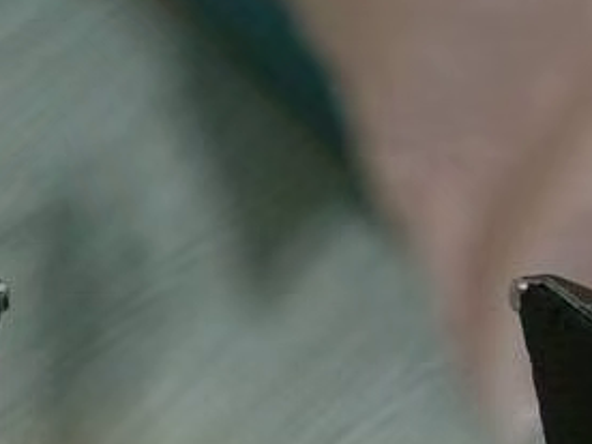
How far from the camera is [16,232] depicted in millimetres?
708

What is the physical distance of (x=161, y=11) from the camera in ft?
2.593

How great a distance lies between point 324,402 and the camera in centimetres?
67.6

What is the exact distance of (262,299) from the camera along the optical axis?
69.6cm

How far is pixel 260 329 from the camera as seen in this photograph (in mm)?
690

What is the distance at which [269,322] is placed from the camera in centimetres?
69.1

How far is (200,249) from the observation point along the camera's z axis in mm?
706

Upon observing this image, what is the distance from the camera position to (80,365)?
2.219ft

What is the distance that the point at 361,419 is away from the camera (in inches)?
26.51
